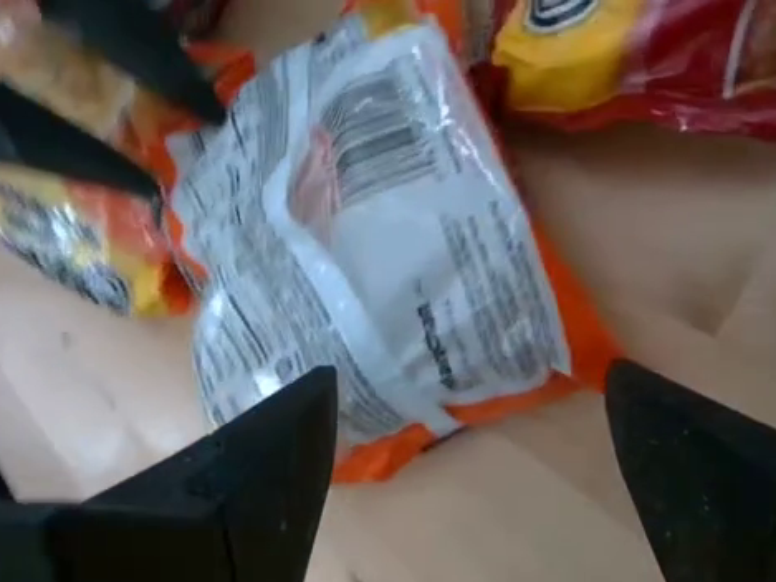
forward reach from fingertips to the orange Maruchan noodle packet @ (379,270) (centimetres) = 1.8
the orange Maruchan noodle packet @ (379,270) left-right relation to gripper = left
